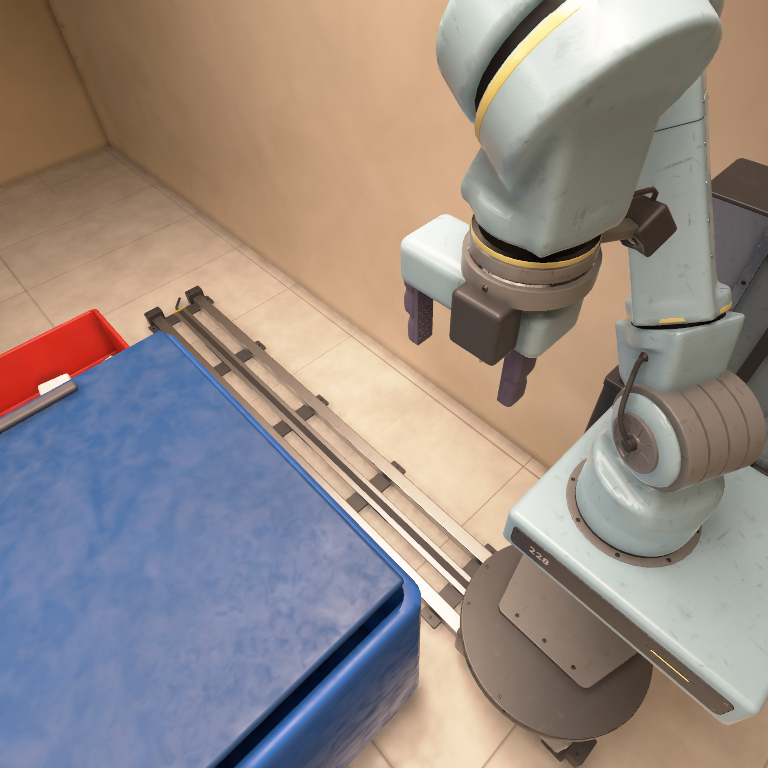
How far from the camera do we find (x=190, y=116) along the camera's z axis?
7.797ft

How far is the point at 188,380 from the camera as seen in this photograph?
47.71 inches

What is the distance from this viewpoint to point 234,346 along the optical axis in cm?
225.3

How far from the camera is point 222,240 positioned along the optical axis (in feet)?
9.060

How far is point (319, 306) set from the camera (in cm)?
239.5

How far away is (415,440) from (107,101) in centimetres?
278.2

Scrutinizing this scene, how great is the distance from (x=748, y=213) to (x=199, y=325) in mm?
2104

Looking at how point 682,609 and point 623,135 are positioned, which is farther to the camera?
point 682,609

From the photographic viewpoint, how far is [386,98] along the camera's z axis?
1.418 meters

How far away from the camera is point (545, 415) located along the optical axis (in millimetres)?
1656

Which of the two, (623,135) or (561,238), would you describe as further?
(561,238)

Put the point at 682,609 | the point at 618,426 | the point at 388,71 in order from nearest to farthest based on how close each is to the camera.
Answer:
the point at 618,426 → the point at 682,609 → the point at 388,71

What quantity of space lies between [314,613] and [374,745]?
69.6cm

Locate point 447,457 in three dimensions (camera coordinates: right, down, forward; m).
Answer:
(0.220, 0.255, 1.853)

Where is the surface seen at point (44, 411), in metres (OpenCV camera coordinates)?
(-0.744, 0.060, 1.170)

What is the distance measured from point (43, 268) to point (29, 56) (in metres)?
1.324

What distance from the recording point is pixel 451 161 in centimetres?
136.9

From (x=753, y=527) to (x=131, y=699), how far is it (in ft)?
2.957

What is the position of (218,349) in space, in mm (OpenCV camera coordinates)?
(-683, -142, 2205)

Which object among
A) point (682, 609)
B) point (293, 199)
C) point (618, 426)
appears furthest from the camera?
point (293, 199)

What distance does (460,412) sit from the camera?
6.488 feet

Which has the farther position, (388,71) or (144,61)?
(144,61)

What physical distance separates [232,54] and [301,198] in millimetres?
517
